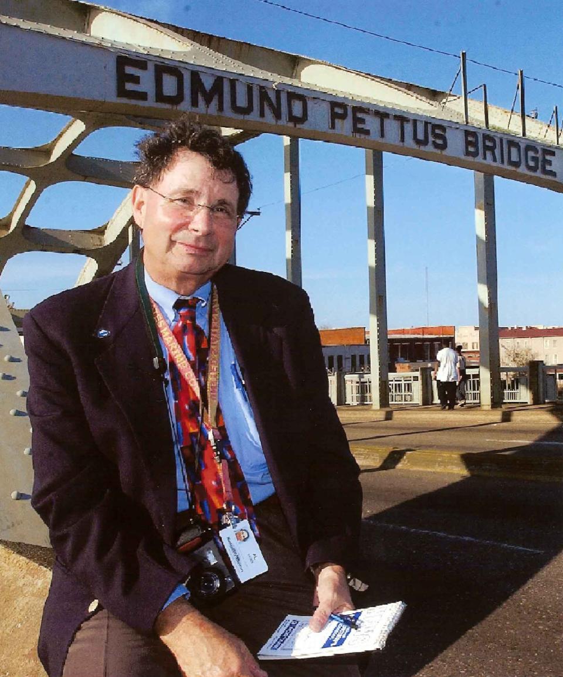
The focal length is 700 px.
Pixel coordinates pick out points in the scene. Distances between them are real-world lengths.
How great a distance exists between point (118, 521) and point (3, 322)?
1.98 m

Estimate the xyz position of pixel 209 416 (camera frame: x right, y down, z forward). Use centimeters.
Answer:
(-23, 25, 225)

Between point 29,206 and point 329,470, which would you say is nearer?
point 329,470

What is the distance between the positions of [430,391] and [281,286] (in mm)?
19423

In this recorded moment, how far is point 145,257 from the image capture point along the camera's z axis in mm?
2430

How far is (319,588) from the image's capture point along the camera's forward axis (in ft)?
7.12

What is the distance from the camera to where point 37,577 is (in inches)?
130

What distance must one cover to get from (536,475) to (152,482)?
6.61 metres

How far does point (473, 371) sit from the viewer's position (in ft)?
74.7

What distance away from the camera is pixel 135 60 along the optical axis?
8211 millimetres

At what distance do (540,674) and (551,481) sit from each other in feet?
15.5

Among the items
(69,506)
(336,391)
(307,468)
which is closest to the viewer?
(69,506)

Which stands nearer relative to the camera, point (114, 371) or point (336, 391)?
point (114, 371)

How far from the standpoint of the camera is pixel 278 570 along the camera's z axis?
2.25 metres

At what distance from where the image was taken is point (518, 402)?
19.8m

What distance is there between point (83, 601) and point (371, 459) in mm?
7654

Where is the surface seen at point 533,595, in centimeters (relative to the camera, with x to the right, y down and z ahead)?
(153, 157, 426)

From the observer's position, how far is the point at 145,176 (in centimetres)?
240

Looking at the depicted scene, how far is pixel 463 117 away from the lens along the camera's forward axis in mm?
11508

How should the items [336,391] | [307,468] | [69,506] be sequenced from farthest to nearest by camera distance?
[336,391] > [307,468] > [69,506]

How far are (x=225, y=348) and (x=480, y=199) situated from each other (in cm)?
1723

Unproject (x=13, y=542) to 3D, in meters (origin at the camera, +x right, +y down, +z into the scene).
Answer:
(-1.31, 1.00, 3.43)

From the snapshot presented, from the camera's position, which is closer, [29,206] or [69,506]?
[69,506]
